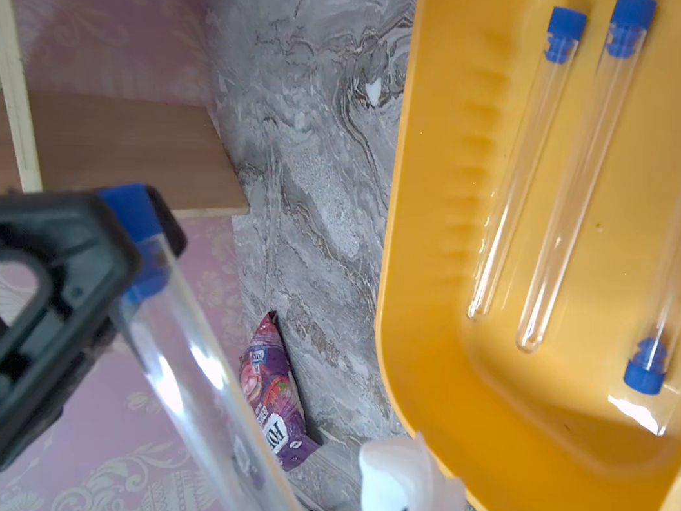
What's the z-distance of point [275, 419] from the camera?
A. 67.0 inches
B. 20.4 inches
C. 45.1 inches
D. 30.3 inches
B

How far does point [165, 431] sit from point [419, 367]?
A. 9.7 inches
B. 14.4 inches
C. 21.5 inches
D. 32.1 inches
C

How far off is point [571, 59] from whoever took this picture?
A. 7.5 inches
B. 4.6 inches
A

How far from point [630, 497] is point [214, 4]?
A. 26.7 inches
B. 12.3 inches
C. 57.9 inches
A

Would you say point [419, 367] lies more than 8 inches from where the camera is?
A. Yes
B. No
A

